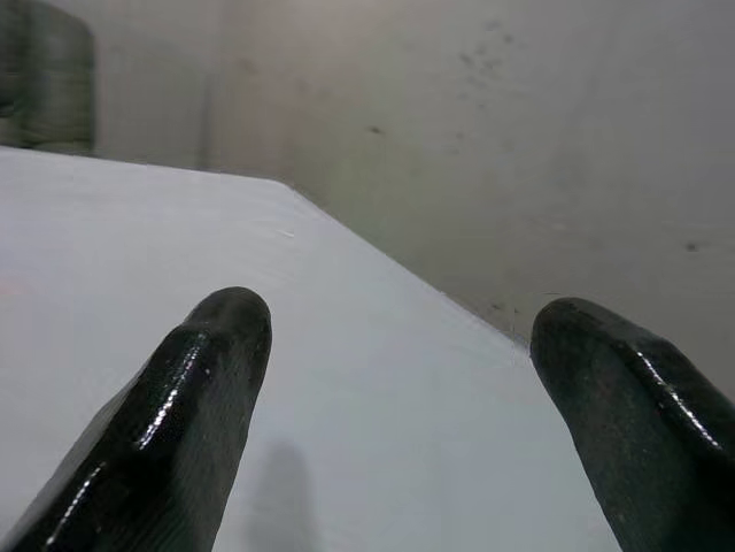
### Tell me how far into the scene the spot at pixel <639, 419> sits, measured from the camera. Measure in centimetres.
6.9 cm

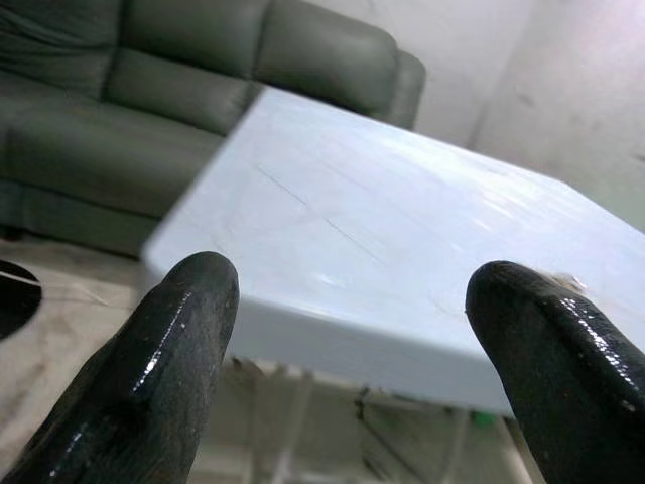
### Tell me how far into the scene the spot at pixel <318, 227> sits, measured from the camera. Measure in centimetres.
32.9 cm

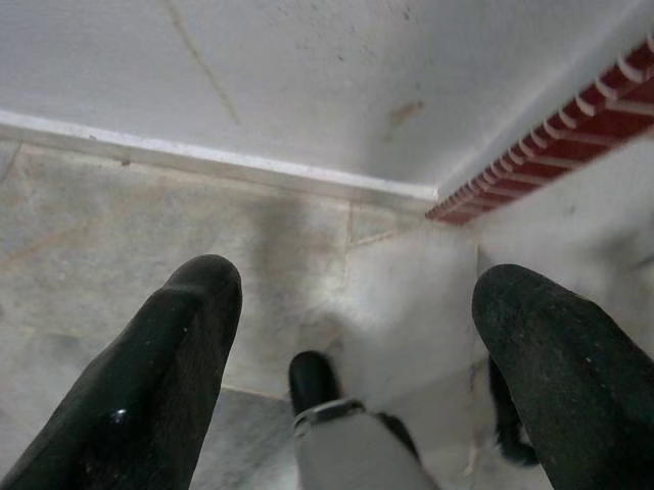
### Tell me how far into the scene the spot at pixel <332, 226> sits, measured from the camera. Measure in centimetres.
66.3 cm

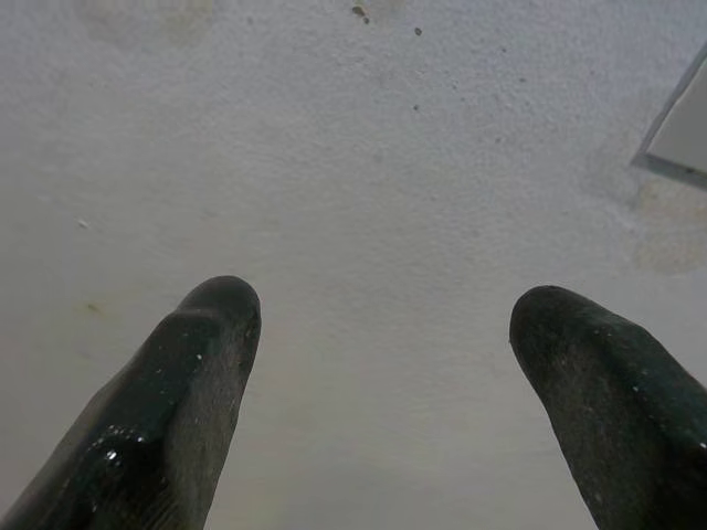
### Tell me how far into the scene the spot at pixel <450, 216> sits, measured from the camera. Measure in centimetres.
24.9 cm

